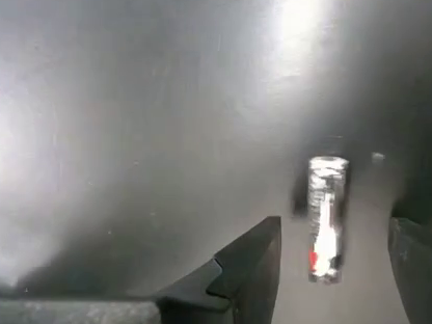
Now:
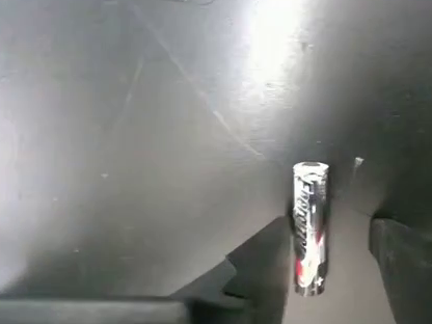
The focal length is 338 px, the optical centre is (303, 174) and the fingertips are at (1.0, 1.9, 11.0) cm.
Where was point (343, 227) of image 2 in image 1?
[360, 219]
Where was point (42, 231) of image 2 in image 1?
[78, 214]
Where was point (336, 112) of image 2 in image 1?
[353, 109]
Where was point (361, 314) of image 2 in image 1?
[374, 303]
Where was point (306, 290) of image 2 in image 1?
[321, 279]
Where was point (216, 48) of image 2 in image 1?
[240, 44]
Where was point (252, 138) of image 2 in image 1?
[272, 132]
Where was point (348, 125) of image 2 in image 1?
[364, 121]
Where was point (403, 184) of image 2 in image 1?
[418, 180]
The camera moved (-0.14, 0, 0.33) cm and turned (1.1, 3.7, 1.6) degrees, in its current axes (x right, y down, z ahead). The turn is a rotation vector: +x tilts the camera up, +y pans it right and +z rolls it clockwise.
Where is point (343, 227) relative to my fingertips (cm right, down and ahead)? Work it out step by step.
In image 1: (360, 219)
Lens distortion: small
Corrected for the turn = (360, 219) rotated by (-1.1, -3.7, -1.6) degrees = (339, 224)
Disparity in x = 339 - 343 = -4 px, too small to triangulate
Estimated depth ≈ 10.3 cm
Right of the camera = (x - centre x) · depth / focal length = (343 - 303) · 10.3 / 338 = 1.2 cm
Down from the camera = (y - centre y) · depth / focal length = (227 - 174) · 10.3 / 338 = 1.6 cm
Offset = (right, down, depth) - fingertips = (1.2, 1.6, 10.3) - (1.0, 1.9, 11.0) = (0.2, -0.3, -0.7) cm
Is that point where the fingertips would close? yes
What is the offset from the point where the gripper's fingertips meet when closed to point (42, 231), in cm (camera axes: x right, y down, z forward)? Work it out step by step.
In image 1: (78, 214)
Lens distortion: small
Corrected for the turn = (78, 214) rotated by (-1.1, -3.7, -1.6) degrees = (46, 230)
Disparity in x = 46 - 42 = 4 px, too small to triangulate
Estimated depth ≈ 13.3 cm
Right of the camera ≈ -10.5 cm
Down from the camera ≈ 2.3 cm
Offset = (right, down, depth) - fingertips = (-10.5, 2.3, 13.3) - (1.0, 1.9, 11.0) = (-11.5, 0.4, 2.3) cm
Is that point where the fingertips would close? no
